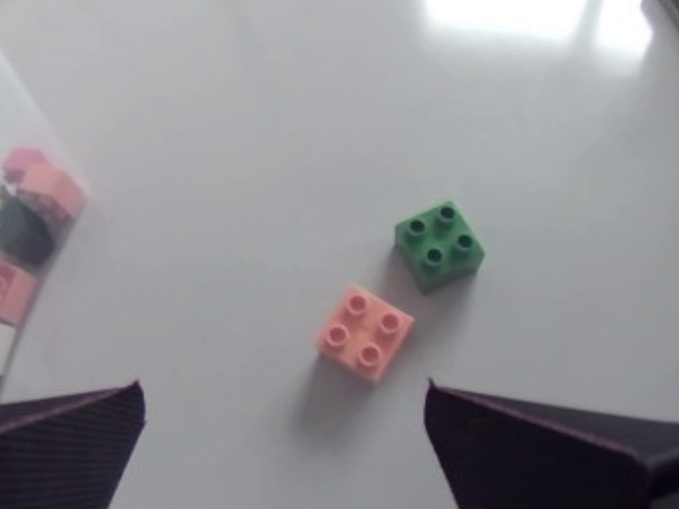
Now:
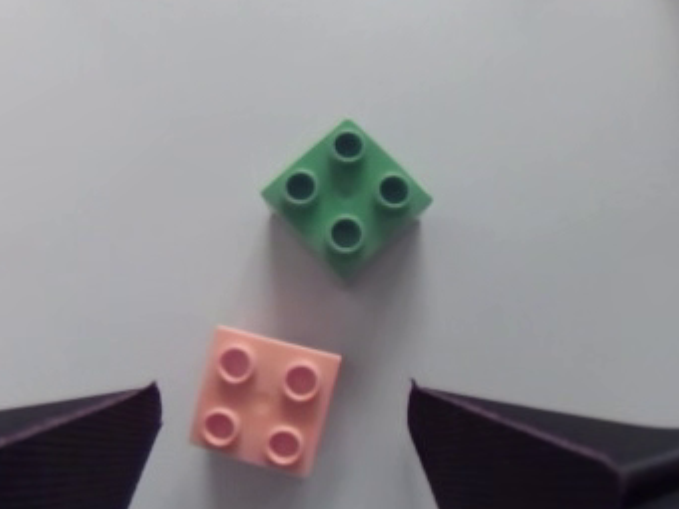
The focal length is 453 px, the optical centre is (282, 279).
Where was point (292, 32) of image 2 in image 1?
[432, 144]
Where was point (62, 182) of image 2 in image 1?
[269, 188]
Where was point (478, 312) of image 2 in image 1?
[498, 330]
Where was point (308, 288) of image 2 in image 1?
[403, 288]
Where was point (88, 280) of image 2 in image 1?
[271, 248]
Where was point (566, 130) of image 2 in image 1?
[583, 241]
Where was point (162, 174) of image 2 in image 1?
[336, 203]
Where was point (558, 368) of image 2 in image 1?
[542, 380]
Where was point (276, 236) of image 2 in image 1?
[393, 256]
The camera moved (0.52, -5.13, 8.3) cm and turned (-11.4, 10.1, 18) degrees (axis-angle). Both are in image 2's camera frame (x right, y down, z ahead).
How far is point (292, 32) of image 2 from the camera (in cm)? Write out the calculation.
Match in image 1: (432, 144)
Lens distortion: too large to triangulate
Depth ~ 13.9 cm
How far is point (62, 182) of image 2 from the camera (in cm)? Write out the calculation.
Match in image 1: (269, 188)
Lens distortion: too large to triangulate
Depth ~ 14.2 cm
